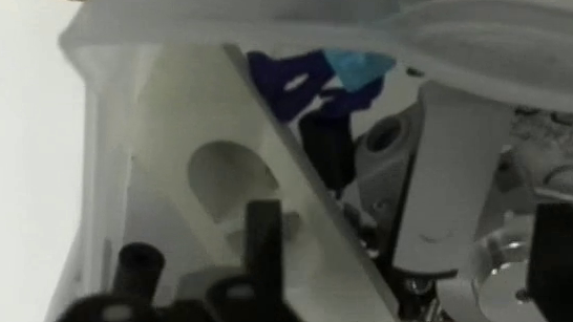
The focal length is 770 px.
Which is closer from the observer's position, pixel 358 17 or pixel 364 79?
pixel 358 17

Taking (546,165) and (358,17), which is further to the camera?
(546,165)

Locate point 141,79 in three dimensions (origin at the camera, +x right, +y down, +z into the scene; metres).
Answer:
(-0.031, -0.018, 0.167)

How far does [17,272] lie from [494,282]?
0.843 ft

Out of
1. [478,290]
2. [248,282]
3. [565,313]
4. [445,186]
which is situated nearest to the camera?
[248,282]

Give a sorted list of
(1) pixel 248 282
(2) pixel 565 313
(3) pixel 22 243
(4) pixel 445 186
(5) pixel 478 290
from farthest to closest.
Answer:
(3) pixel 22 243, (5) pixel 478 290, (4) pixel 445 186, (2) pixel 565 313, (1) pixel 248 282

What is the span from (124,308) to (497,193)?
103 mm

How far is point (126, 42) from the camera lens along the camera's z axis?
13.2 cm

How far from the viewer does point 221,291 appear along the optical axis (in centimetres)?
12.2

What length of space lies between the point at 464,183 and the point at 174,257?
8.1 cm

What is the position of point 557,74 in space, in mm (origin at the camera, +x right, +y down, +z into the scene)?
(46, -15, 133)

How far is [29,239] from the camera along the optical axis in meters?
0.359

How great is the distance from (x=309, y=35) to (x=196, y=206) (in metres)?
0.065

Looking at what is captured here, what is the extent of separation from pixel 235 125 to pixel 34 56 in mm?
166

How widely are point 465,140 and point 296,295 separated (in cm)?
5.4

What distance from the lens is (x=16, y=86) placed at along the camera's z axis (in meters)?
0.312

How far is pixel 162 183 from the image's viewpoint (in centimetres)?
18.1

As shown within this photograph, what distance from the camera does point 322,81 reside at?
0.171 m

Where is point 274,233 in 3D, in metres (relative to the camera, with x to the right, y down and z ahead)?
(-0.002, 0.014, 0.146)

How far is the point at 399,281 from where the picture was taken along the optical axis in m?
0.197

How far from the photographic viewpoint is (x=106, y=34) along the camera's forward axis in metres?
0.130

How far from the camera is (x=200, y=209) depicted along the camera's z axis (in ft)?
0.599

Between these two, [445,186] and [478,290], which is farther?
[478,290]
